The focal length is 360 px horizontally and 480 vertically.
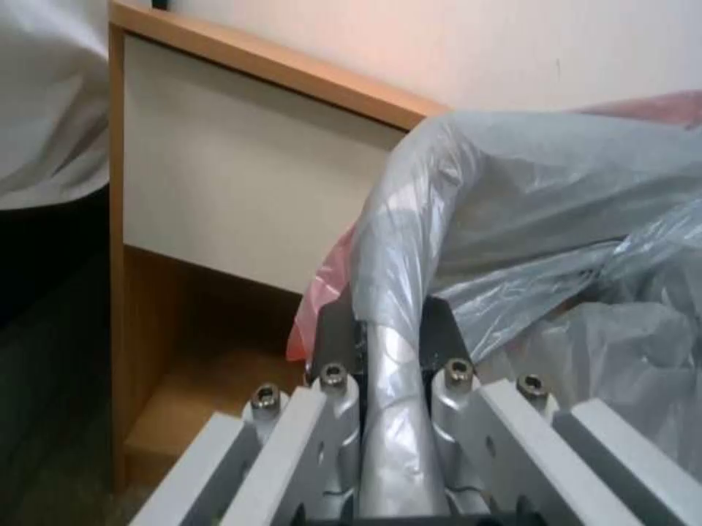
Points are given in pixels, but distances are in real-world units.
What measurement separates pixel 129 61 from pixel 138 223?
0.115m

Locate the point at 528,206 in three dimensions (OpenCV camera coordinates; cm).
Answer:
(7.7, -2.0, 15.3)

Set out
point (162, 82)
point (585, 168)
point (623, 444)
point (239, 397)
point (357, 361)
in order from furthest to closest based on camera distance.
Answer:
1. point (239, 397)
2. point (162, 82)
3. point (585, 168)
4. point (357, 361)
5. point (623, 444)

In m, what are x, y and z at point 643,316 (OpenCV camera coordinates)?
(0.139, 0.017, 0.167)

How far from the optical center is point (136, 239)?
1.187ft

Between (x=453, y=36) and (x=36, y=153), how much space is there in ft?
1.909

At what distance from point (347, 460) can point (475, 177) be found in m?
0.098

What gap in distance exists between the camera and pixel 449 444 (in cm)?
9.8

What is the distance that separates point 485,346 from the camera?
0.169 m

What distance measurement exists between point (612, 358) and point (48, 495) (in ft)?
1.938

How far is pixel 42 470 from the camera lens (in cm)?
45.3

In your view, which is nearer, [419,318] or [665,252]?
[419,318]

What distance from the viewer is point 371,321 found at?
0.376ft

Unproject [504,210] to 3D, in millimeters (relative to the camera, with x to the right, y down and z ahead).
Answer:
(67, -18, 154)

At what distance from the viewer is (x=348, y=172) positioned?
0.345 meters

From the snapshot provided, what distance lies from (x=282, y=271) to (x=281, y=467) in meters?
0.313

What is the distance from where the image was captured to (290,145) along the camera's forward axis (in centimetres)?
33.5

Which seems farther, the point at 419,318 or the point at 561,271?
the point at 561,271

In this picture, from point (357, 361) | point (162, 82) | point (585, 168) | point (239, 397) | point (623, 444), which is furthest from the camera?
point (239, 397)

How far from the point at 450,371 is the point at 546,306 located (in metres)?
0.094

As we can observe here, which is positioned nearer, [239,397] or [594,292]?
[594,292]

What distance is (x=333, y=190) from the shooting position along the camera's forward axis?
351 mm

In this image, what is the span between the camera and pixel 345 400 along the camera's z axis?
0.321ft
